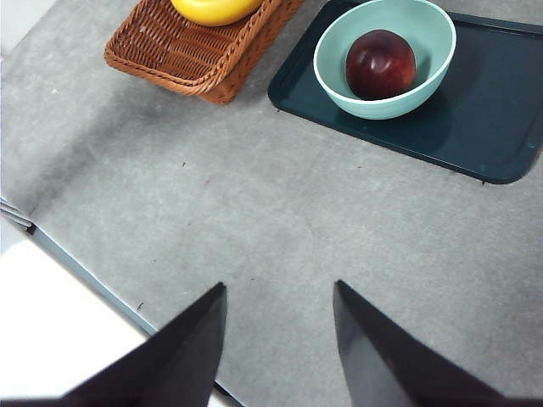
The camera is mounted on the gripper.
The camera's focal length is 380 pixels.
Determine the lateral and vertical displacement of the end effector required to align it with the tray at (496, 111) in the gripper frame. Use cm.
Right 18.9 cm, up 2.5 cm
The bowl at (337, 35) - up or down from the tool axis in the wrist image?
Up
find the forward offset of the plum at (381, 64) from the fingertips along the gripper's axis
Use cm.
Approximately 24.7 cm
would 14 cm of forward travel leave the gripper short of the bowl at (337, 35)
True or false?
True
Measure the sideways offset of the plum at (381, 64) from the jaws. Use cm.
Right 8.8 cm
How far is the tray at (496, 111) beyond where the jaws currently end, along the gripper axis? Use cm.
Approximately 23.6 cm
